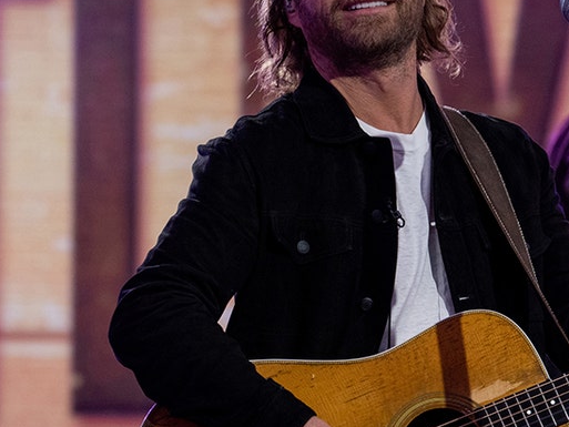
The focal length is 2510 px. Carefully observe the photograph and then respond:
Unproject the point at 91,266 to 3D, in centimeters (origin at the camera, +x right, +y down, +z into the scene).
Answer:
(-93, 26, 1221)

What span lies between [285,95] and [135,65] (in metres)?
6.69

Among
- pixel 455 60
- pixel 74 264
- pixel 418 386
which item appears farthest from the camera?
pixel 74 264

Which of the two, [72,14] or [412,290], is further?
[72,14]

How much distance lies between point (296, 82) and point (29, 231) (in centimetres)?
591

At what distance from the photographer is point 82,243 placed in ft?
40.0

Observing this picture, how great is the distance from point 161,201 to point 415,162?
6665 millimetres

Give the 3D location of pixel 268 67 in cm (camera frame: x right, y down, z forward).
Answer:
(-4, -38, 658)

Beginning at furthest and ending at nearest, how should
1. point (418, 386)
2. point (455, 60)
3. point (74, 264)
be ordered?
point (74, 264) → point (455, 60) → point (418, 386)

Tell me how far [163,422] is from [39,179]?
7329mm

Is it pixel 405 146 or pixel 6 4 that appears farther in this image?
pixel 6 4

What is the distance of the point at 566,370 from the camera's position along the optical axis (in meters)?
5.63

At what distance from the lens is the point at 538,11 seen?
1233 centimetres

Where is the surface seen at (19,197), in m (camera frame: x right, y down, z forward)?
(-1.29, -0.08, 12.29)

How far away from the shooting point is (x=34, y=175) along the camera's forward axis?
1230 centimetres

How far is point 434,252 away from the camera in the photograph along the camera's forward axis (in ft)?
18.1

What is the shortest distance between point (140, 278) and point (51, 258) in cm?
724

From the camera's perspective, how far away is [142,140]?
40.4 ft

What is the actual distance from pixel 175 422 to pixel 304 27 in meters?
1.17

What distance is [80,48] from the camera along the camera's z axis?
40.7 ft

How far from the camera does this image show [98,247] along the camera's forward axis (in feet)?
40.1

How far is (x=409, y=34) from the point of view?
5.71 meters
